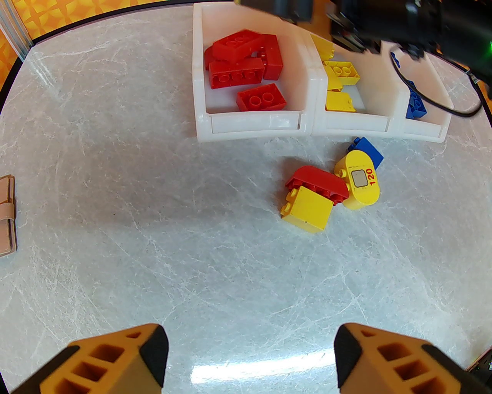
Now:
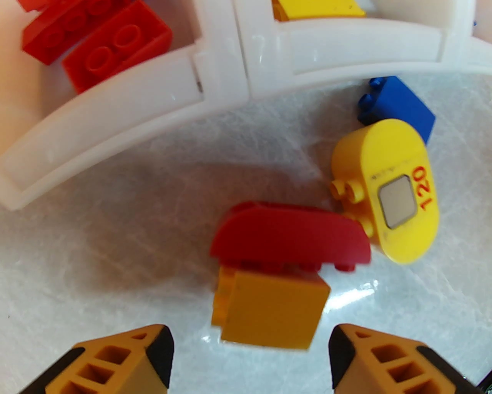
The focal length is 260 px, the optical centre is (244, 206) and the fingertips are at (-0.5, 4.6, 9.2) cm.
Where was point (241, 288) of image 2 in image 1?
[302, 192]
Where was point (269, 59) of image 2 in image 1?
[320, 122]
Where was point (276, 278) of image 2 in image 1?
[315, 192]
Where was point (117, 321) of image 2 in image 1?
[223, 218]
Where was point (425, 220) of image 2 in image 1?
[372, 189]
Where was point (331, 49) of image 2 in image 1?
[340, 122]
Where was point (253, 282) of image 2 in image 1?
[306, 190]
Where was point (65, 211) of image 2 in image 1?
[212, 158]
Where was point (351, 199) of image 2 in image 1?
[341, 176]
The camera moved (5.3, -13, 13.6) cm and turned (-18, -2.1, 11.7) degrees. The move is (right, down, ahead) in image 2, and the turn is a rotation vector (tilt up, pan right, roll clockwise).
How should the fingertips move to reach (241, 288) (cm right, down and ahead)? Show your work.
In image 1: (302, 192)
Lens distortion: small
With the camera's turn undone = (302, 192) rotated by (18, 2.1, -11.7) degrees = (304, 92)
Shift in y = 92 - 288 = -196 px
Pixels from centre = 92 - 206 = -114 px
Depth = (focal length × move down - pixels from centre × move ahead) / shift = (260 × (-13) - (-114) × 13.6) / (-196) = (-3380 - (-1550.4)) / (-196) = -1829.6 / (-196) = 9.3 cm
Right of the camera ≈ -0.1 cm
Down from the camera ≈ 3.1 cm
From the fingertips = (right, down, depth) - fingertips = (-0.1, 3.1, 9.3) - (-0.5, 4.6, 9.2) = (0.4, -1.5, 0.1) cm
Would closing now pinch that exact spot? maybe
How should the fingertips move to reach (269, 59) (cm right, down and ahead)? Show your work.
In image 1: (320, 122)
Lens distortion: too large to triangulate
Estimated depth ≈ 7.3 cm
Right of the camera ≈ 0.8 cm
Down from the camera ≈ -4.7 cm
From the fingertips = (right, down, depth) - fingertips = (0.8, -4.7, 7.3) - (-0.5, 4.6, 9.2) = (1.3, -9.3, -1.9) cm
Would closing now pinch that exact spot? no
